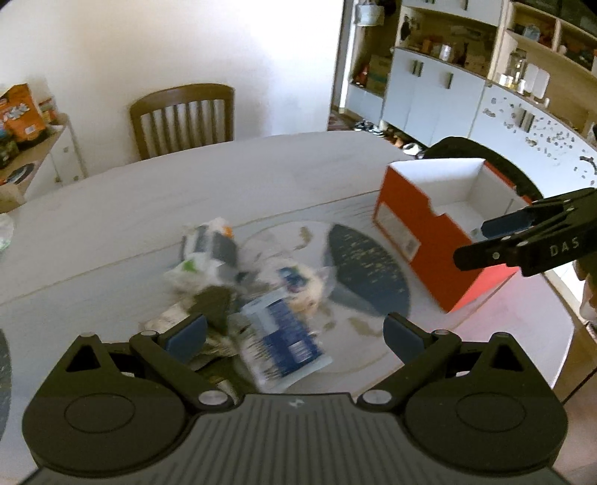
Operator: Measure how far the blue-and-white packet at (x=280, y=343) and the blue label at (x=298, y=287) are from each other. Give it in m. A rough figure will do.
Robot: 0.07
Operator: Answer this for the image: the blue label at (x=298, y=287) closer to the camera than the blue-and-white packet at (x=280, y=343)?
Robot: no
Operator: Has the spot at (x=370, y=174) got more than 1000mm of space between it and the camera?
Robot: no
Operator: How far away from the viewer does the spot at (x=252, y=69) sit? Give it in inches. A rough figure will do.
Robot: 42
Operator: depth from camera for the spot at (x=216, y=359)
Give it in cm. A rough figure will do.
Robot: 26
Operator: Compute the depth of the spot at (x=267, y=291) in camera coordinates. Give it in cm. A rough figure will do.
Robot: 29
